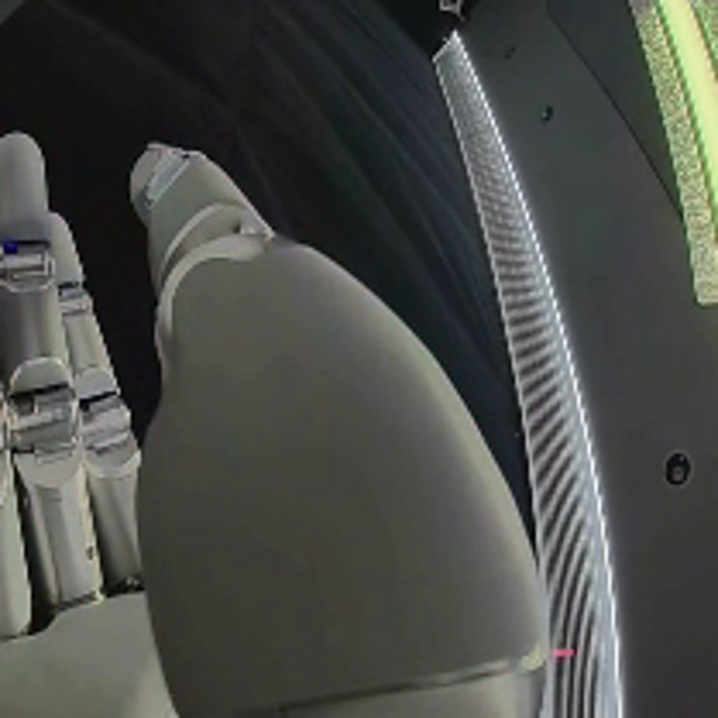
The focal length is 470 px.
distance from the surface at [245, 156] to the surface at [475, 389] ... 94cm
depth at the surface at [389, 42] ... 228cm
the surface at [434, 307] / the surface at [541, 489] distance ... 63cm
